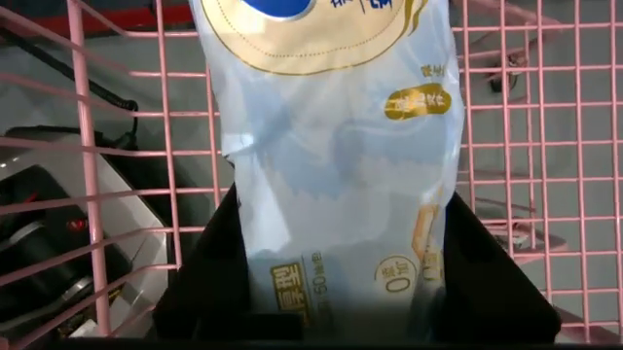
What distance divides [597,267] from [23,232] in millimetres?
1295

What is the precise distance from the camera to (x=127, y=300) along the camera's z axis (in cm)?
60.6

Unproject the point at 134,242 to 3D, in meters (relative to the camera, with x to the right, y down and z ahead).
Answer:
(-0.316, 0.127, 0.594)

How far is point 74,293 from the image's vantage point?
0.636m

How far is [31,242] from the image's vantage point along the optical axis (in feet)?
1.957

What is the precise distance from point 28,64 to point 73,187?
14.35 inches

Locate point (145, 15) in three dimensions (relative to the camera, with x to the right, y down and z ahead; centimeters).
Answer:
(-35.3, -35.2, 70.9)

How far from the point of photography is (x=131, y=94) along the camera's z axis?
733mm

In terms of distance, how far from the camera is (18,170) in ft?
1.892

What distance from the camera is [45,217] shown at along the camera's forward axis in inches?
23.54

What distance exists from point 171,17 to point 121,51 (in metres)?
0.146

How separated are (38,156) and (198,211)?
32.2 cm

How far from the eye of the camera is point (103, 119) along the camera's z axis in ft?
2.254

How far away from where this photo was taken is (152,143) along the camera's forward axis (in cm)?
71.4
